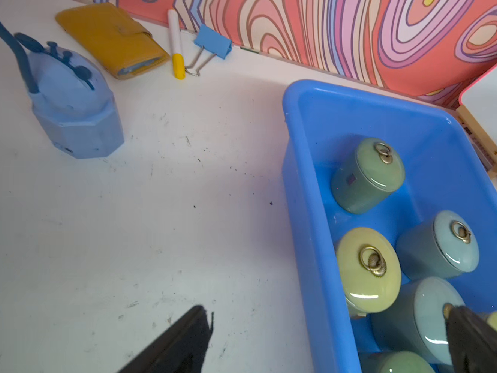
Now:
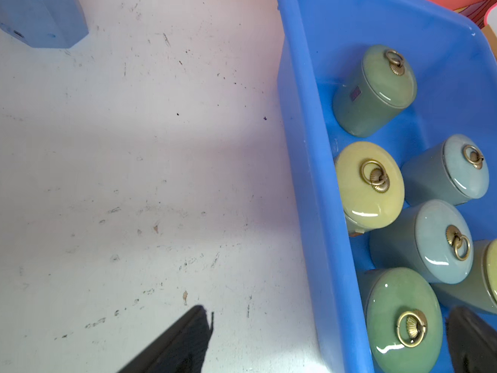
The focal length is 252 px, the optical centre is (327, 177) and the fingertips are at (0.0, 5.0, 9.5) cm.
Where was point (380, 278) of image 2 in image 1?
[385, 363]
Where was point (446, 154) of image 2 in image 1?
[437, 230]
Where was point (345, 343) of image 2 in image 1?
out of view
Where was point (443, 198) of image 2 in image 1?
[437, 273]
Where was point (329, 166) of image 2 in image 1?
[329, 248]
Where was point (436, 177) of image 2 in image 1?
[430, 252]
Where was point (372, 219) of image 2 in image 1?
[372, 302]
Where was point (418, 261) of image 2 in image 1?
[418, 341]
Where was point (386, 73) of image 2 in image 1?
[377, 162]
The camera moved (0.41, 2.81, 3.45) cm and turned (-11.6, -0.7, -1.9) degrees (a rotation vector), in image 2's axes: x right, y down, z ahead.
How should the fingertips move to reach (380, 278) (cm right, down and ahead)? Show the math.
Same point in image 1: (385, 363)
Lens distortion: small, but non-square pixels can throw off triangulation
Depth ≈ 22.0 cm
Right of the camera ≈ 4.7 cm
Down from the camera ≈ 8.2 cm
From the fingertips = (right, down, depth) − fingertips = (4.7, 8.2, 22.0) − (0.0, 5.0, 9.5) = (4.7, 3.2, 12.5) cm
Would closing now pinch that exact spot? no
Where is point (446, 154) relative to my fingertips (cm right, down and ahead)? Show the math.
Same point in image 1: (437, 230)
Lens distortion: small, but non-square pixels can throw off triangulation
Depth ≈ 29.8 cm
Right of the camera = (x − centre x) × depth / focal length = (446 − 327) × 29.8 / 252 = 14.1 cm
Down from the camera = (y − centre y) × depth / focal length = (154 − 177) × 29.8 / 252 = -2.7 cm
From the fingertips = (right, down, depth) − fingertips = (14.1, -2.7, 29.8) − (0.0, 5.0, 9.5) = (14.1, -7.7, 20.3) cm
Would closing now pinch that exact spot? no
